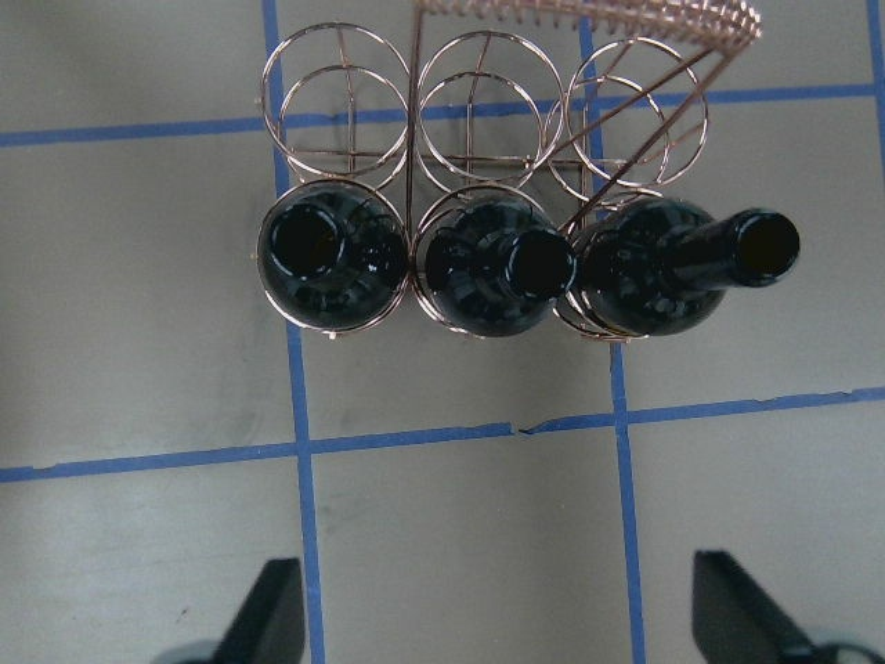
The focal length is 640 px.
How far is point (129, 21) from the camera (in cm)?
46.1
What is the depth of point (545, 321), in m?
0.480
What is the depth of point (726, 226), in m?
0.242
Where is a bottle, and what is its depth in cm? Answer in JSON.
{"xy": [658, 263], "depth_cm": 30.1}
